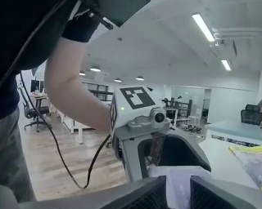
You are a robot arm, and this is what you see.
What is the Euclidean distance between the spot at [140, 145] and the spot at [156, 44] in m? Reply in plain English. That's roughly 5.06 meters.
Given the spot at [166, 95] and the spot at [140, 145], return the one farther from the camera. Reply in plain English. The more distant is the spot at [166, 95].
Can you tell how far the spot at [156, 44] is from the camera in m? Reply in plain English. 4.54 meters or so.
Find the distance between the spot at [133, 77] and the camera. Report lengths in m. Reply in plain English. It's roughly 6.39 meters from the lens.
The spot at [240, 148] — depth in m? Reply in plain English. The camera is 0.30 meters from the spot at [240, 148].
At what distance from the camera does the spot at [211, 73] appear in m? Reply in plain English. About 4.37 meters.
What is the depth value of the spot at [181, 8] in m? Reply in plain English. The spot at [181, 8] sits about 2.55 meters away.
